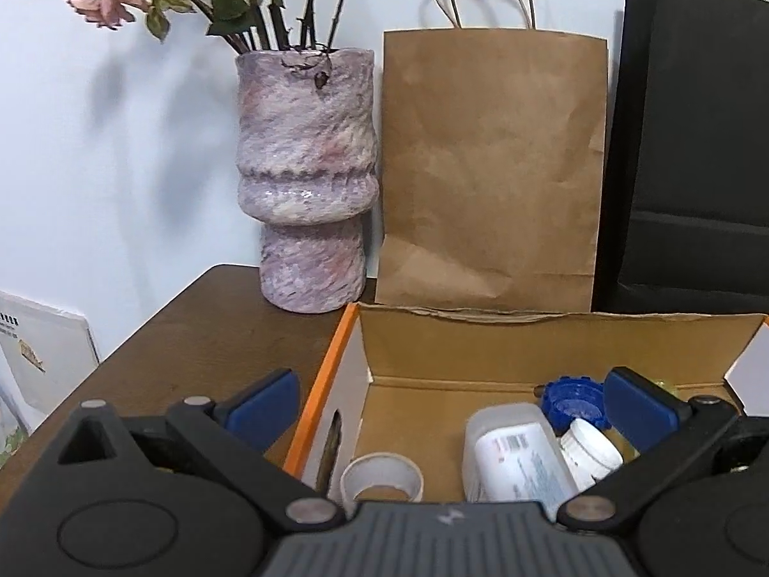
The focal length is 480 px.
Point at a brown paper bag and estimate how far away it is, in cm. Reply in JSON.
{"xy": [492, 137], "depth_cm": 40.5}
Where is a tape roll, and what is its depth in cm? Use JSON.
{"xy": [396, 471], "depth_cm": 24.3}
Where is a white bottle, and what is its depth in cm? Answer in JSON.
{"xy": [513, 460], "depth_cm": 20.0}
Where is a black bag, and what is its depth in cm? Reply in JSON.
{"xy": [744, 126], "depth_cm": 33.0}
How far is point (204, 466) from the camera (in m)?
0.071
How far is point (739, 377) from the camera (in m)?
0.330
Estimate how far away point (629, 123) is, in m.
0.376
